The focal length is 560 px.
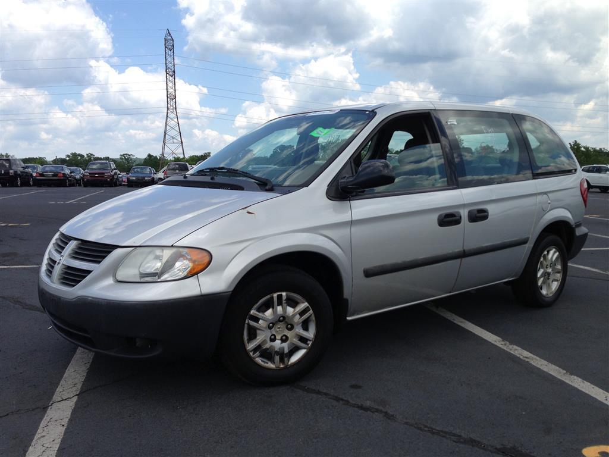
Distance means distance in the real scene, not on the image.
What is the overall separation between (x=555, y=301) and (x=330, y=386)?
2.97 metres

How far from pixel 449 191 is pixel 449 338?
3.81 feet

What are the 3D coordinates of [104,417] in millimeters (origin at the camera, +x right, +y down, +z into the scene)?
(-1074, 1013, 2980)

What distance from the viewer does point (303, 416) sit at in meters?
3.01

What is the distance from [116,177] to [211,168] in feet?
127

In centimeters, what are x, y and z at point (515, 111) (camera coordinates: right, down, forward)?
(194, -107, 509)

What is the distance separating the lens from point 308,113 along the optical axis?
456cm

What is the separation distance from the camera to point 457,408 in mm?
3141

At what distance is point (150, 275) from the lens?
296cm

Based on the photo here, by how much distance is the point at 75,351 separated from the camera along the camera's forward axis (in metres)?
3.96

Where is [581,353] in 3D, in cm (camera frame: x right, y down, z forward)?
(204, 92, 410)

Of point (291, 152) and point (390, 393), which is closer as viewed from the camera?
point (390, 393)

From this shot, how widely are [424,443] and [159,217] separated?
1.90 metres

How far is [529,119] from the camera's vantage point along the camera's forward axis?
5164 mm

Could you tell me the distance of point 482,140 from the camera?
459 centimetres

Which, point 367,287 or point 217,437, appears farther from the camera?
point 367,287

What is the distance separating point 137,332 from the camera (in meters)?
2.92

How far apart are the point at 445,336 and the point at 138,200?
8.38 feet

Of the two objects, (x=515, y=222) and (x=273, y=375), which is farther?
(x=515, y=222)

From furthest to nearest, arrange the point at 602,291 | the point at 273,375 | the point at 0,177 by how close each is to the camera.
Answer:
the point at 0,177
the point at 602,291
the point at 273,375

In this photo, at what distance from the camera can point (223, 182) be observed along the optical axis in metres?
3.77

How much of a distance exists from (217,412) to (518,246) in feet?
9.73

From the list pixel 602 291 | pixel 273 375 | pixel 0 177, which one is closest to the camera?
pixel 273 375
